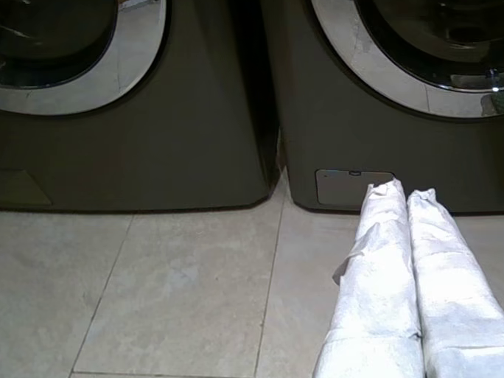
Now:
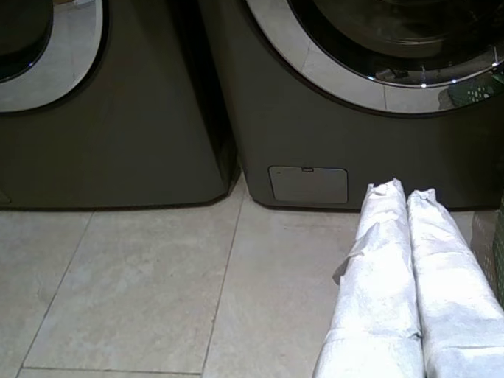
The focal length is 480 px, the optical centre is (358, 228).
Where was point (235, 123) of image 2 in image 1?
[285, 127]
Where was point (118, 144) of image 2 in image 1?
[166, 148]
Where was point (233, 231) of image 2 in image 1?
[276, 234]
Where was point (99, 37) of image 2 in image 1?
[159, 41]
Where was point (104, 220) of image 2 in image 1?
[145, 223]
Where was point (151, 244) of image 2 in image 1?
[194, 247]
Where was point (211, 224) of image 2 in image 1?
[254, 227]
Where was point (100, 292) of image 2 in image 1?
[146, 296]
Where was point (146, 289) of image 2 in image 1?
[191, 293]
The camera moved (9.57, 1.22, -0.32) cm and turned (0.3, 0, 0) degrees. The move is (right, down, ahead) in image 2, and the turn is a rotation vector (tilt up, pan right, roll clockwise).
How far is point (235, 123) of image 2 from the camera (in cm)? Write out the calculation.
Same point in image 1: (285, 127)
Lens distortion: small
Corrected for the turn = (285, 127) rotated by (-0.3, 0, 0) degrees = (285, 130)
Disparity in x = 285 - 235 = 50 px
Pixels from centre = 285 - 358 = -73 px
Depth = (focal length * move right - pixels from centre * move ahead) / disparity = (480 * 9.57 - (-73) * (-0.32)) / 50 = (4593.6 - 23.36) / 50 = 4570.24 / 50 = 91.4 cm
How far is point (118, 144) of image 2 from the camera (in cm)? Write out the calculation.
Same point in image 1: (166, 148)
Lens distortion: small
Corrected for the turn = (166, 148) rotated by (-0.3, 0, 0) degrees = (166, 151)
Disparity in x = 166 - 118 = 48 px
Pixels from centre = 166 - 358 = -192 px
Depth = (focal length * move right - pixels from centre * move ahead) / disparity = (480 * 9.57 - (-192) * (-0.32)) / 48 = (4593.6 - 61.44) / 48 = 4532.16 / 48 = 94.4 cm
